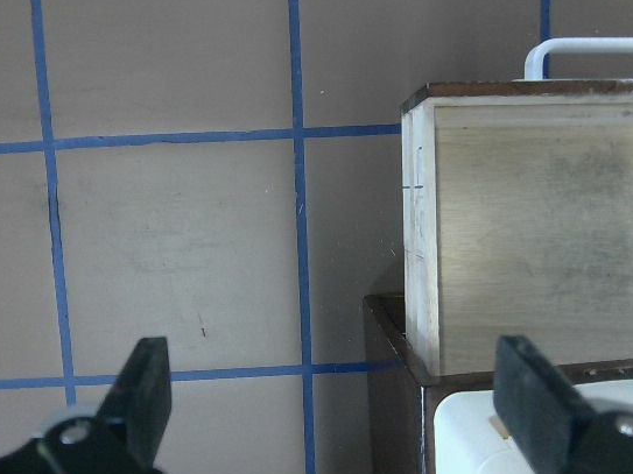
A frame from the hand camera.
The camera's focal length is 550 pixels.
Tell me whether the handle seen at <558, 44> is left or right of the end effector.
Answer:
right
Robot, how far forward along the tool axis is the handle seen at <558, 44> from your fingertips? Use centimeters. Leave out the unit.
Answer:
24.4
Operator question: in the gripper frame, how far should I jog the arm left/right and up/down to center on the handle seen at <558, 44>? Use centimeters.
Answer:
right 16.6 / up 10.5
